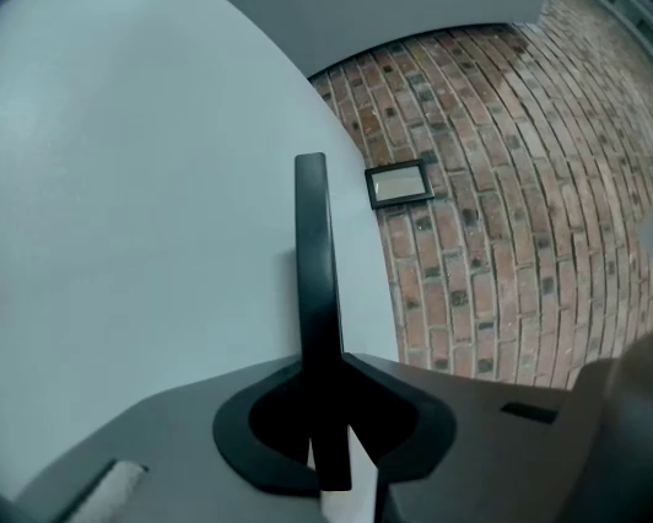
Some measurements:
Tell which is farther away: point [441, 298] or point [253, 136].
Point [441, 298]
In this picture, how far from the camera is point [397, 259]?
~18.3 in
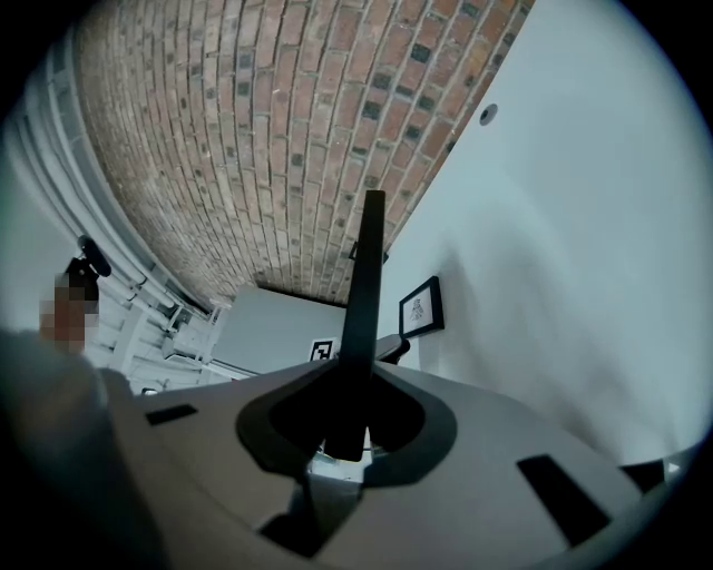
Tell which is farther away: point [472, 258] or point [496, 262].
Point [472, 258]
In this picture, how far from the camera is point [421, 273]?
~16.3 in
